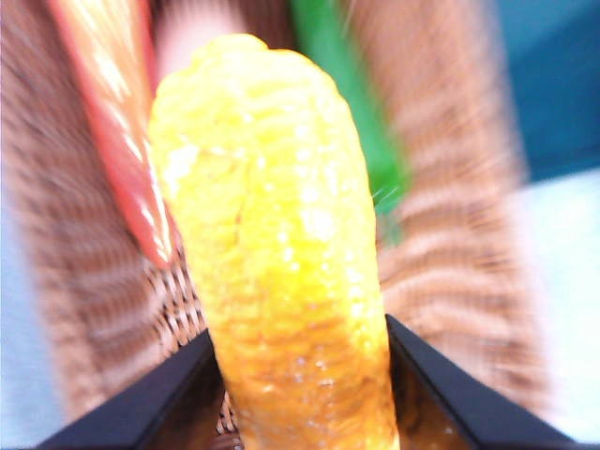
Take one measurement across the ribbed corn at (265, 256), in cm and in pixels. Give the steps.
Physical span ≈ 4.2 cm
Edge pixels: (191, 280), (375, 222)
Apparent span = √((375 − 191)² + (280 − 222)²) = 193 px
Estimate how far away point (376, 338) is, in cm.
9.0
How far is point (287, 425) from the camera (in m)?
0.086
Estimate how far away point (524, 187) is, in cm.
24.9
